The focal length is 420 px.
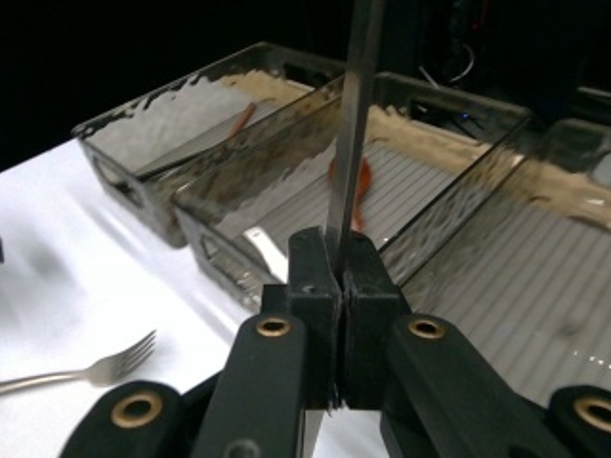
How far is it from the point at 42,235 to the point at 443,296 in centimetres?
38.2

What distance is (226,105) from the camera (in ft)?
1.74

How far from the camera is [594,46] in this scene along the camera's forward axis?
118.1 cm

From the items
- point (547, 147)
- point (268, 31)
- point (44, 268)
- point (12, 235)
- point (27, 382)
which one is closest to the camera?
point (27, 382)

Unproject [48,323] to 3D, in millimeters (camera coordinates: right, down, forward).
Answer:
(-209, 77, 325)

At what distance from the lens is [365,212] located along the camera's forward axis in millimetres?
385

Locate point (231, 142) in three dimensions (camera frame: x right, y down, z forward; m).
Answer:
(-0.065, -0.076, 0.363)

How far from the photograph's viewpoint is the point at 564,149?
1.136 ft

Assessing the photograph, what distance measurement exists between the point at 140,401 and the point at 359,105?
6.2 cm

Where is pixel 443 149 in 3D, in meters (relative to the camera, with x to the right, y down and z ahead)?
(0.137, -0.079, 0.419)

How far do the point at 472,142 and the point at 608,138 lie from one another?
0.10m

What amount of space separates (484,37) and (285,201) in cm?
171.6

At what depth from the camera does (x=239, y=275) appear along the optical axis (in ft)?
0.97

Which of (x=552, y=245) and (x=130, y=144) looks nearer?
(x=552, y=245)

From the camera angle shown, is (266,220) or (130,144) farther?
(130,144)

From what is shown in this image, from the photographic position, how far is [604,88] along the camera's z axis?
1.74m

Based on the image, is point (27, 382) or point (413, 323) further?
point (27, 382)

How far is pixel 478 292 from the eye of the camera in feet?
1.02

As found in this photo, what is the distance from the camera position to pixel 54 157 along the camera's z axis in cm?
51.6

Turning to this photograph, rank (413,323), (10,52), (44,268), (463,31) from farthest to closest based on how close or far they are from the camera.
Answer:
(463,31) > (10,52) > (44,268) > (413,323)

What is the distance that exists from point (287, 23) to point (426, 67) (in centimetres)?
56.8

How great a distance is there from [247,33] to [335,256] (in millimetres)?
1268

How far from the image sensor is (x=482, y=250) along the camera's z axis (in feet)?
1.10
